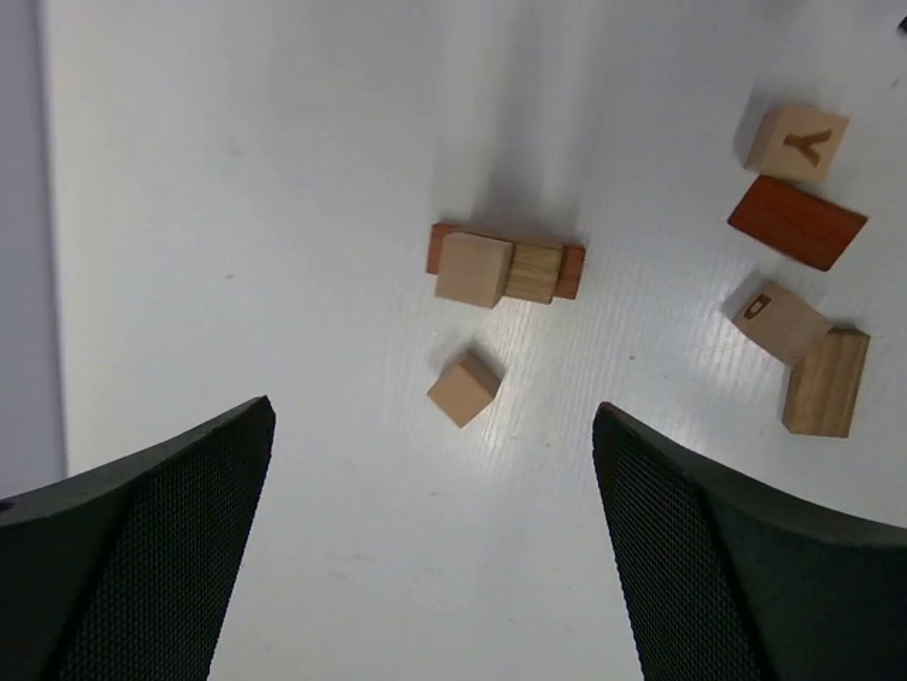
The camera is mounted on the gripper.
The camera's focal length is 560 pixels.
Before the grasp: does the small tan cube at 798,138 fit within a 2.3 centimeters grip aperture?
[A] No
[B] Yes
[A] No
What's the distance to the small tan cube at 798,138 from the camera position?
[A] 25.8 centimeters
[B] 39.7 centimeters
[A] 25.8 centimeters
